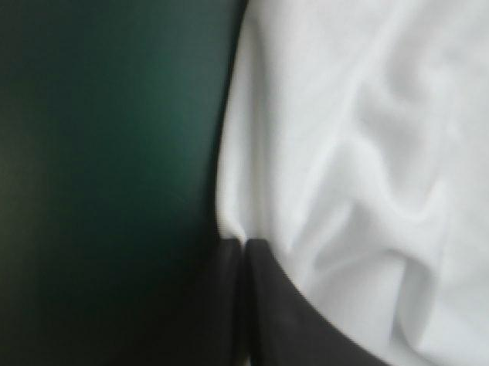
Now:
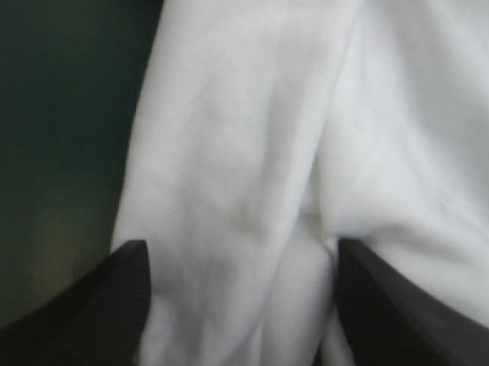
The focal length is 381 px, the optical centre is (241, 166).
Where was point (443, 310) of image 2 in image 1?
on the gripper
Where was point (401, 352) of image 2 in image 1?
on the gripper
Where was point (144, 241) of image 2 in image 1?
on the gripper
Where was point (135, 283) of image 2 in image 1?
on the gripper
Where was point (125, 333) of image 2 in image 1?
on the gripper
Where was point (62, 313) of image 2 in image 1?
on the gripper
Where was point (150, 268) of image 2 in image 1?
on the gripper
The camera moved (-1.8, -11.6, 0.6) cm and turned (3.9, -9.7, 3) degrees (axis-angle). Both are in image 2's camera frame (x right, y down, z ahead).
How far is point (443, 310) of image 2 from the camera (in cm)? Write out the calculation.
Same point in image 1: it moves with the camera, so can't triangulate
Depth by eye ~ 7.9 cm
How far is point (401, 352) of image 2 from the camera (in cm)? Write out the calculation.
Same point in image 1: it moves with the camera, so can't triangulate
Depth by eye ~ 7.7 cm
